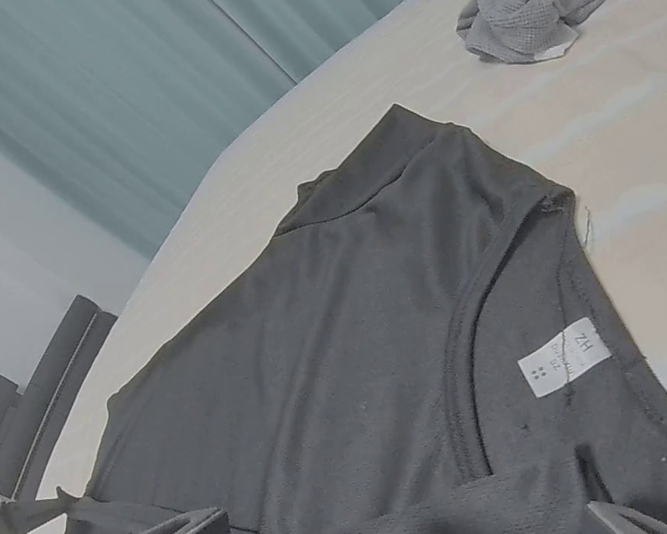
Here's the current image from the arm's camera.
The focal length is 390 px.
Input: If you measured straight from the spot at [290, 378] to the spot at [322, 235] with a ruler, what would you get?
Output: 0.126 meters
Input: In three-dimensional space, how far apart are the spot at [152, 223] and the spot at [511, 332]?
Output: Best guess: 2.566 meters.
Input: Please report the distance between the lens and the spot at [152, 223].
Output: Its depth is about 2.395 meters.
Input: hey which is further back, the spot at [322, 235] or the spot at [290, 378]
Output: Farther: the spot at [322, 235]
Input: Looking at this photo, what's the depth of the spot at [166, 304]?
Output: Maybe 0.634 meters.
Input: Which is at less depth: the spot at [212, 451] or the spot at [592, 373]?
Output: Should be the spot at [592, 373].
